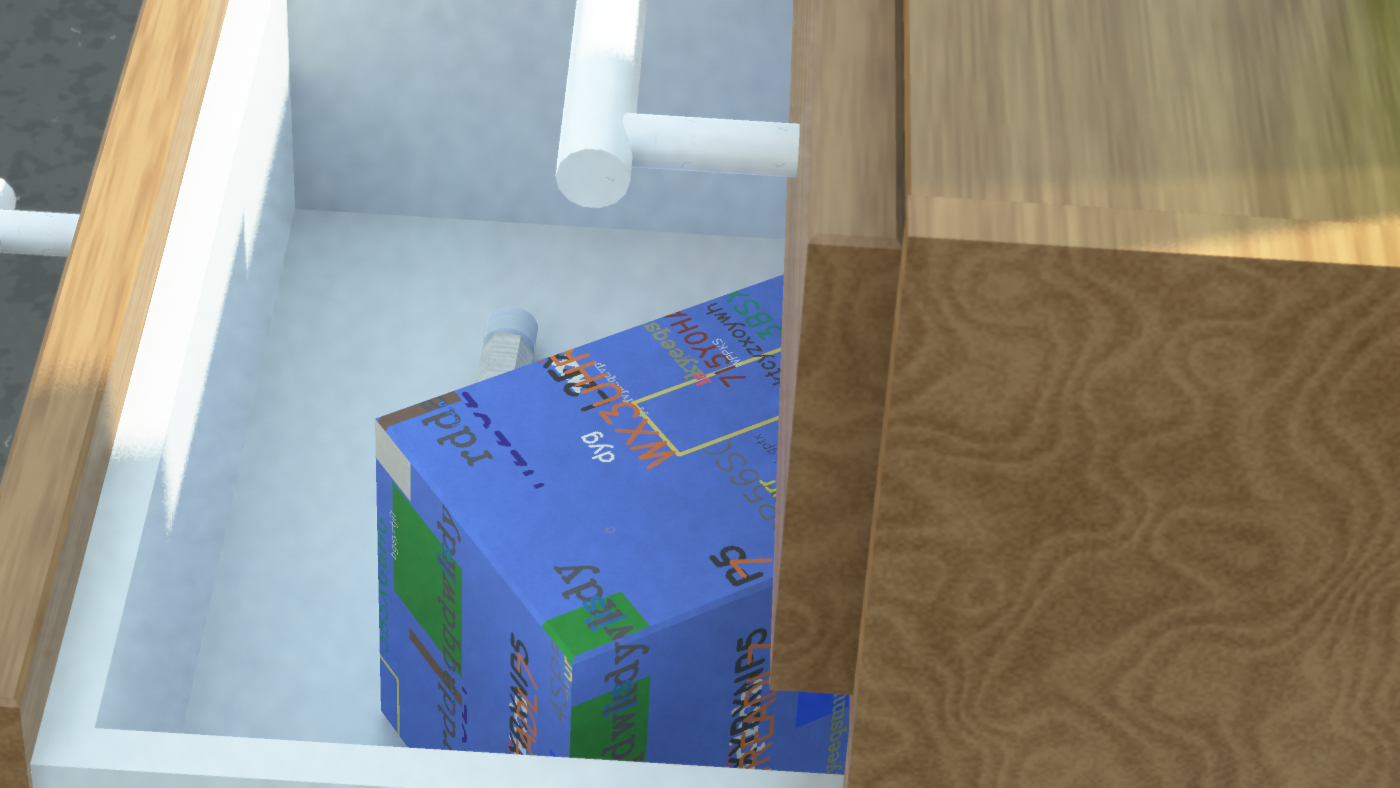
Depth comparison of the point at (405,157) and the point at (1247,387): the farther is the point at (405,157).
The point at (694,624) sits 51.8 centimeters from the camera.
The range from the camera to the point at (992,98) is 42.8 centimeters.
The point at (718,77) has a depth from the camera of 67.5 centimeters.
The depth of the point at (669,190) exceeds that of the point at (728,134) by 19.5 centimeters.
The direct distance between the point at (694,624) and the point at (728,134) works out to 7.6 centimeters.
